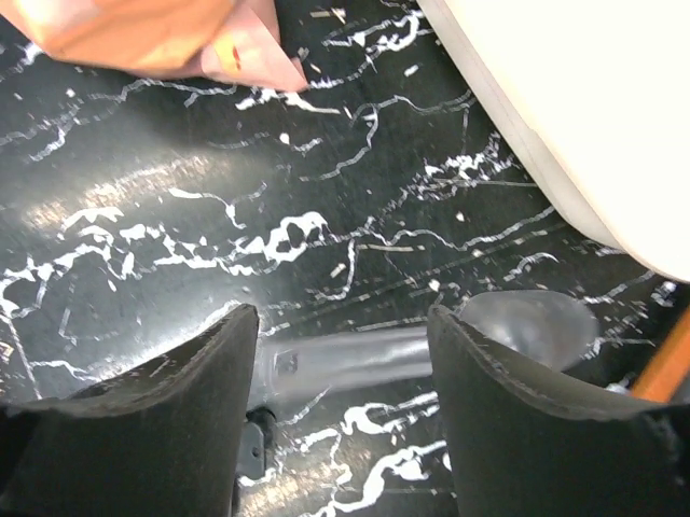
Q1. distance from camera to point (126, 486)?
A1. 6.2 cm

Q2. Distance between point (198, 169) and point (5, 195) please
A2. 11.6 cm

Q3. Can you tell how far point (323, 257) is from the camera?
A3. 27.4 cm

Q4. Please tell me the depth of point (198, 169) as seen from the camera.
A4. 26.6 cm

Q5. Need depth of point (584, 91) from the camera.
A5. 18.6 cm

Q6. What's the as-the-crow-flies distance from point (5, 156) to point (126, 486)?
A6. 27.8 cm

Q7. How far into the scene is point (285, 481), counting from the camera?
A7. 27.2 cm

